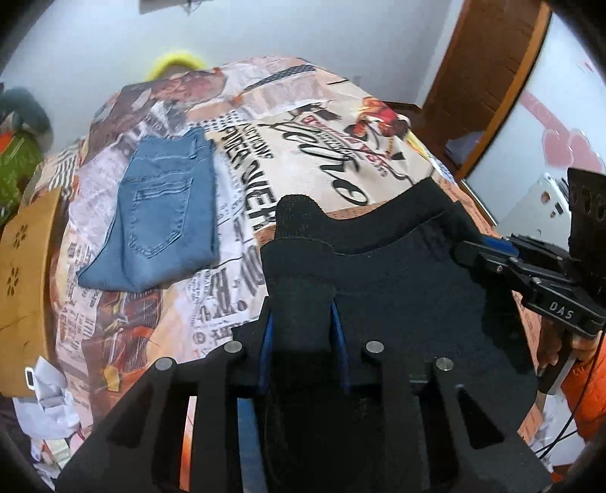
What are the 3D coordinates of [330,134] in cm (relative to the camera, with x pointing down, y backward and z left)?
(-21.1, -40.9, -5.1)

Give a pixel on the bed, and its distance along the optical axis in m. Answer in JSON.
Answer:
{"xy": [303, 159], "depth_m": 0.338}

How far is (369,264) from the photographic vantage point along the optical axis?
0.555 feet

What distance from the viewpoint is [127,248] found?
0.921ft

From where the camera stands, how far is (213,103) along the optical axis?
45.3 cm

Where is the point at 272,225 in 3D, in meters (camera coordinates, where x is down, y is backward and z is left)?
(-0.022, -0.279, 0.038)

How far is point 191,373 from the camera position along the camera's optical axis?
66 mm

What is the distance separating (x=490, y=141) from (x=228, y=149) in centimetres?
139.2

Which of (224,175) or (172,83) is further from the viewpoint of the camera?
(172,83)

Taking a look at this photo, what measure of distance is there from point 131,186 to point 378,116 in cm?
51.3

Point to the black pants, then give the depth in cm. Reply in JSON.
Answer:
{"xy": [398, 273], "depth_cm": 16.6}

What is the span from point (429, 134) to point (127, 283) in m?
2.216

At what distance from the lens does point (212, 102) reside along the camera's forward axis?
0.454 m

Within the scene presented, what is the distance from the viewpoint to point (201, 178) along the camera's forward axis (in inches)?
12.93

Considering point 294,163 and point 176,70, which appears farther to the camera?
point 176,70

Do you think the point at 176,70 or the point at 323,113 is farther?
the point at 176,70

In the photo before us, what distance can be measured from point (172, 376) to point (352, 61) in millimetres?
1892

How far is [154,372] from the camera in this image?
2.40 inches

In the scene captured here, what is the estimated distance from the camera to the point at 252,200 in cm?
29.7
